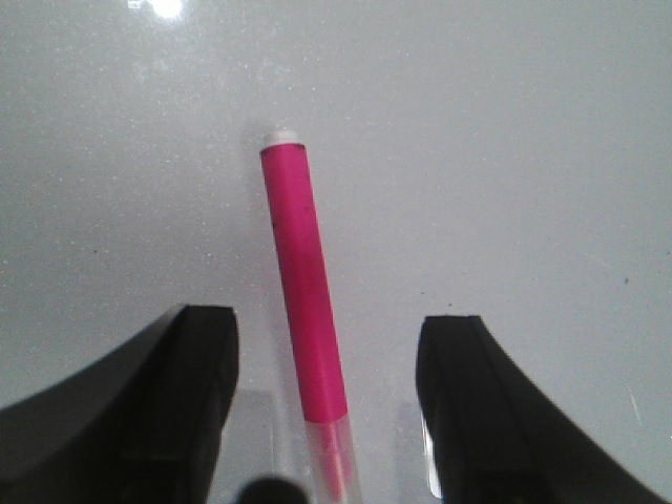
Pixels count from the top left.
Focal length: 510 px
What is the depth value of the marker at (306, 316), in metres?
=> approx. 0.17 metres
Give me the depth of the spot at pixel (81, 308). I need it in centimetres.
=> approx. 17 centimetres
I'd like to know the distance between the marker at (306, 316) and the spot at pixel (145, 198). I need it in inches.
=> approx. 3 inches
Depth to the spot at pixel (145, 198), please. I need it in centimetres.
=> approx. 18 centimetres
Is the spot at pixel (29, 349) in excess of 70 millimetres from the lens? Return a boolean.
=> true
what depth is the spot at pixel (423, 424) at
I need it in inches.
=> approx. 7 inches
